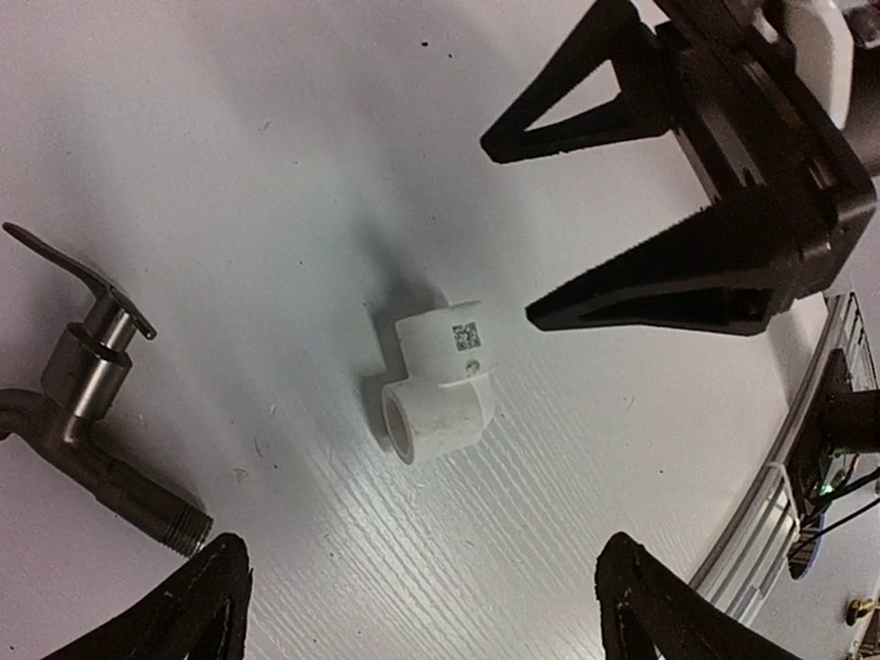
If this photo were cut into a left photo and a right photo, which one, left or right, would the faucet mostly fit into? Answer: Left
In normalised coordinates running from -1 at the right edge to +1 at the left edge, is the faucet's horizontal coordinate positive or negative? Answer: Positive
